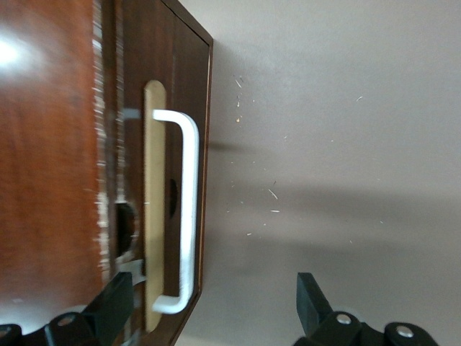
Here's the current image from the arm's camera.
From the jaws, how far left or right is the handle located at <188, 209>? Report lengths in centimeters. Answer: 2.2 centimeters left, more or less.
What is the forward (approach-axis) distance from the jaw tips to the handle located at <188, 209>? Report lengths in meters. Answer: Still 0.044 meters.
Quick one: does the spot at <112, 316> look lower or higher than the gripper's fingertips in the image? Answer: The spot at <112, 316> is lower in the image.
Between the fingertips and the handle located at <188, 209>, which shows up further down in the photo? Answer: The fingertips are further down in the photo.
